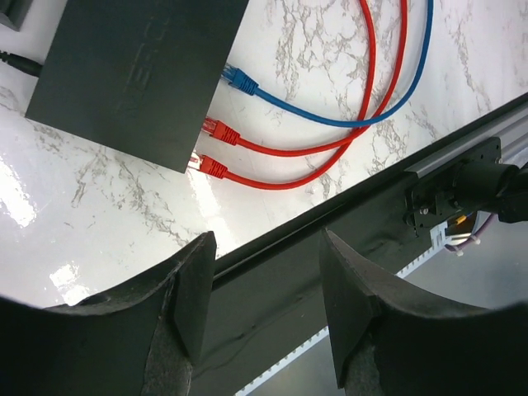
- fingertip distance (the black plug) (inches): 6.8
